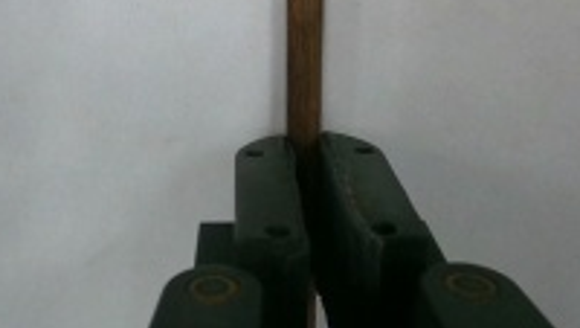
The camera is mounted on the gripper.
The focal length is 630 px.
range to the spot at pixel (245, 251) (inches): 2.8
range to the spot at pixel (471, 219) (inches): 4.4
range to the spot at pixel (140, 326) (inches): 4.5
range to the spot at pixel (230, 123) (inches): 4.3
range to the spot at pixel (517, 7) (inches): 4.2
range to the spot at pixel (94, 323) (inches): 4.5
